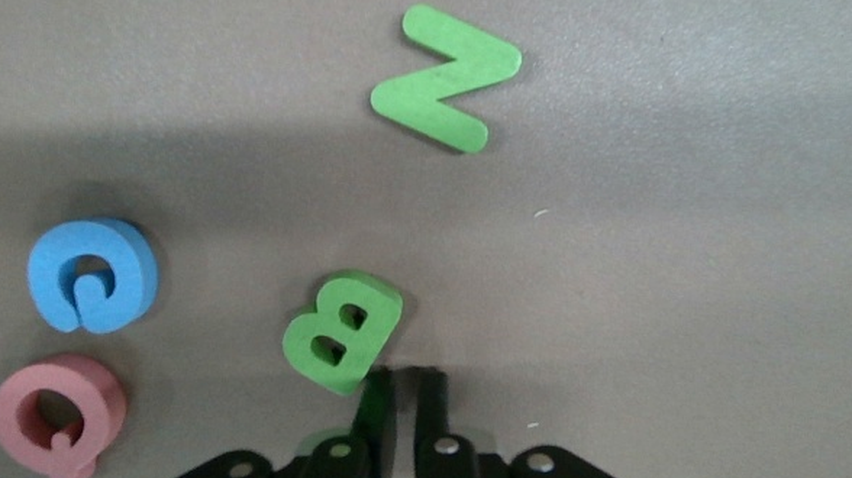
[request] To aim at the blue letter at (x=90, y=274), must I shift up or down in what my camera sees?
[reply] The gripper should go up.
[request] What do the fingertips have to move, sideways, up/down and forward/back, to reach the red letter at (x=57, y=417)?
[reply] It's 10.2 cm left, 0.4 cm down and 0.1 cm back.
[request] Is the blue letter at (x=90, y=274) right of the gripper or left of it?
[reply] Left, no doubt.
